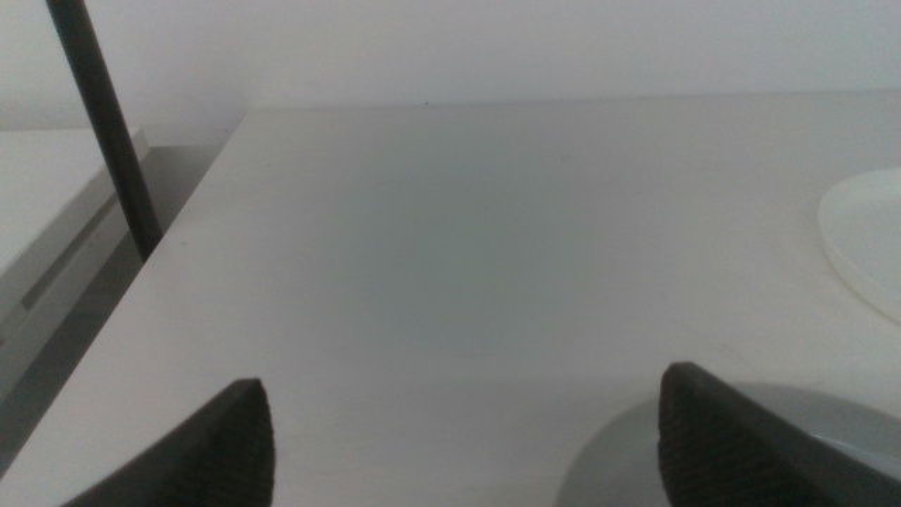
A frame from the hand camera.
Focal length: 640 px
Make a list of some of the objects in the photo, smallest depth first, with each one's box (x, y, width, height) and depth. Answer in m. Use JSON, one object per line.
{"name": "black pole", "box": [46, 0, 116, 261], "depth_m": 0.363}
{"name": "white plate", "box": [819, 169, 82, 154], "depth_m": 0.416}

